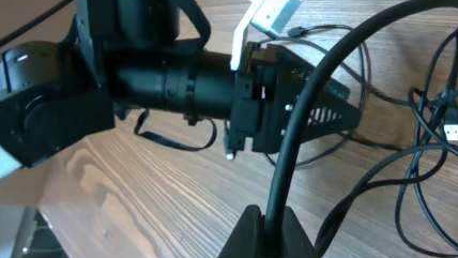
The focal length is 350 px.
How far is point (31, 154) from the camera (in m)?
0.23
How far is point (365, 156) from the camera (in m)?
0.34
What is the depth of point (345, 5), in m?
0.39
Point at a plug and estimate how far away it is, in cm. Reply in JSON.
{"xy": [453, 112], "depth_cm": 28.6}
